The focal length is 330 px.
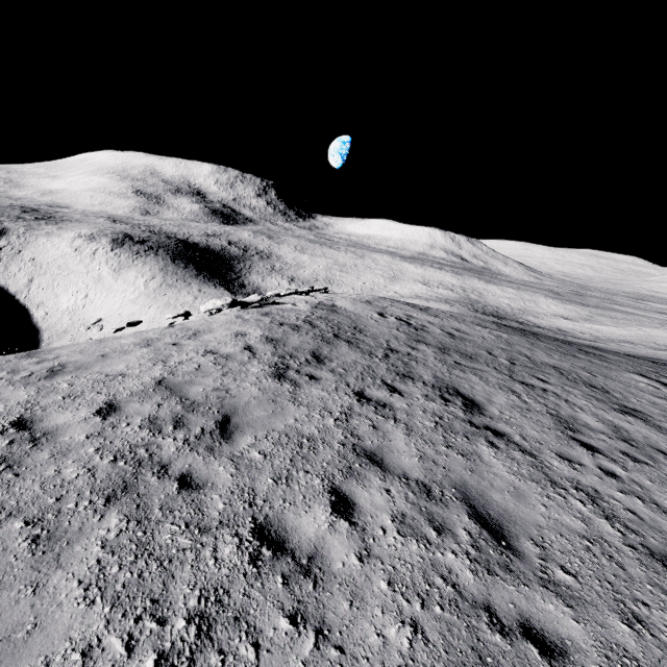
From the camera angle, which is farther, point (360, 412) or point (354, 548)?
point (360, 412)

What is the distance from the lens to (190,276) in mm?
68688

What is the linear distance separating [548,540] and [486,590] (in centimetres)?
143

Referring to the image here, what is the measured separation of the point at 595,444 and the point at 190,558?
7.96 m

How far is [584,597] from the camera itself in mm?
3637

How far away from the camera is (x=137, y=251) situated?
69500 mm

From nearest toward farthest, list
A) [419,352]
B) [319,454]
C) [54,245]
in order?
[319,454]
[419,352]
[54,245]

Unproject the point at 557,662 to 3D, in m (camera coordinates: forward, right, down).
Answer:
(2.99, 2.00, 2.94)

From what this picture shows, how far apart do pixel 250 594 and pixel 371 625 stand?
3.75 ft

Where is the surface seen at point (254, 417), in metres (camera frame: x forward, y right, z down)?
(6.00, -1.41, 1.51)

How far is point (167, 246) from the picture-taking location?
7756 centimetres

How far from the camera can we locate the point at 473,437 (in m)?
6.55

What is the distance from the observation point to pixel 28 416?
5.11 metres

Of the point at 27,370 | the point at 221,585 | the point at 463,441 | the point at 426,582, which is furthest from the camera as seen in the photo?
the point at 27,370

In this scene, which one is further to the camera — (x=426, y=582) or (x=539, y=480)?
(x=539, y=480)

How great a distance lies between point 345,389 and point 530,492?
13.0ft

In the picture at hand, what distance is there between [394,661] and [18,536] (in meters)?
3.73

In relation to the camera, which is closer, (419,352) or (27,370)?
(27,370)

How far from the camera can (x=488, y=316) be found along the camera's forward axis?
57312 mm

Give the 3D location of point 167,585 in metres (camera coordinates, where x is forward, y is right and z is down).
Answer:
(3.08, -1.54, 2.33)

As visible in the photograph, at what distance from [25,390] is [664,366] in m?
27.0

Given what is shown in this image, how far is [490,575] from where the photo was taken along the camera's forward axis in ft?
12.2

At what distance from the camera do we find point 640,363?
1706 cm
